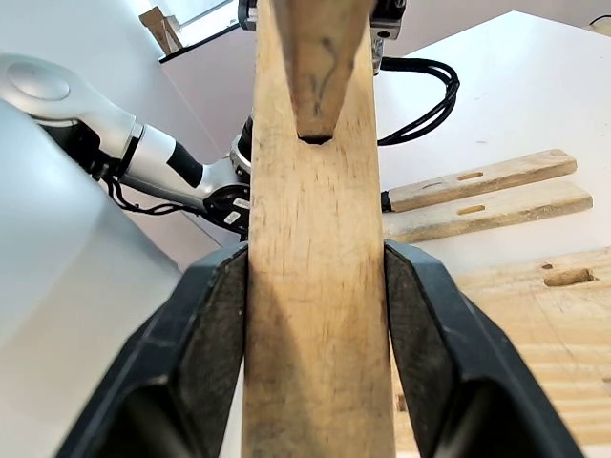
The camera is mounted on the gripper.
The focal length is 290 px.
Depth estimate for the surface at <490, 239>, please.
About 33.4 centimetres.
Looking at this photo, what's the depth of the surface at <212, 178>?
About 35.3 centimetres.
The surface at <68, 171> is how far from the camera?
About 21.5 centimetres.
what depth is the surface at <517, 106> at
About 48.8 centimetres.
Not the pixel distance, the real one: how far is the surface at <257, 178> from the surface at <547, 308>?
About 26.7 centimetres.
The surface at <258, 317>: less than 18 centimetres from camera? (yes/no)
Yes.
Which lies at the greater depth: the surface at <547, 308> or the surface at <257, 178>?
The surface at <547, 308>.
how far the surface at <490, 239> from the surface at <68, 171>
About 40.7 centimetres.
